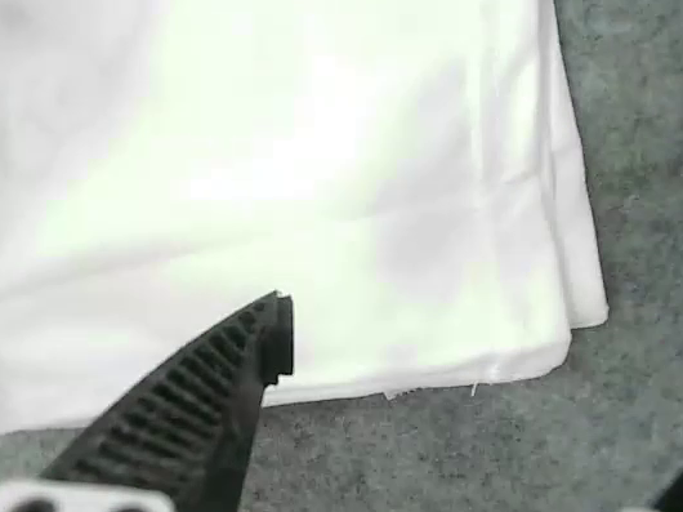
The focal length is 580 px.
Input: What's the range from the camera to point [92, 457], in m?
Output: 0.084 m.
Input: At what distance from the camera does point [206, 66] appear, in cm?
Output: 17.8 cm.
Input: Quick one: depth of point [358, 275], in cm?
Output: 17.5 cm.
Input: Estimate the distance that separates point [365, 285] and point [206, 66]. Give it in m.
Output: 0.083 m.
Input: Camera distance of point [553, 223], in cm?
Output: 16.2 cm.
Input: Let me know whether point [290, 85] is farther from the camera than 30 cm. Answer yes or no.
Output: No.
